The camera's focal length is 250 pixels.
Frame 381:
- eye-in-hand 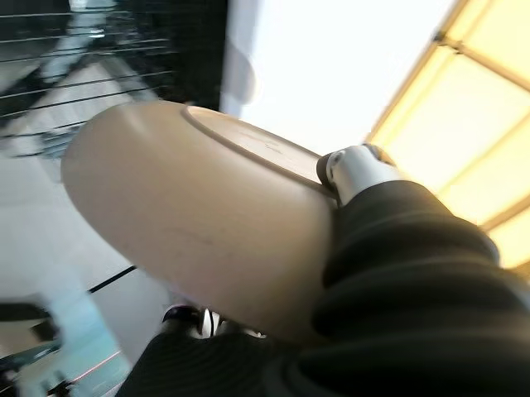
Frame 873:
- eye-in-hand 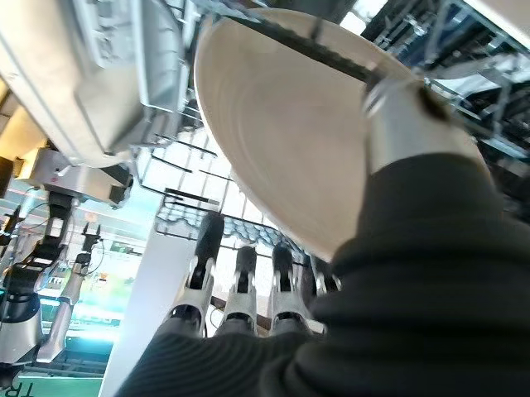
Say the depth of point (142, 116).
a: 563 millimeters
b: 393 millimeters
b
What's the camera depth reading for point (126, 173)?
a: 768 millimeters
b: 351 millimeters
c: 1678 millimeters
c
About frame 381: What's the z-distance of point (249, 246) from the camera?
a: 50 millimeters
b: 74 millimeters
b
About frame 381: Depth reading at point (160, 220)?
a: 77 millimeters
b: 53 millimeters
a
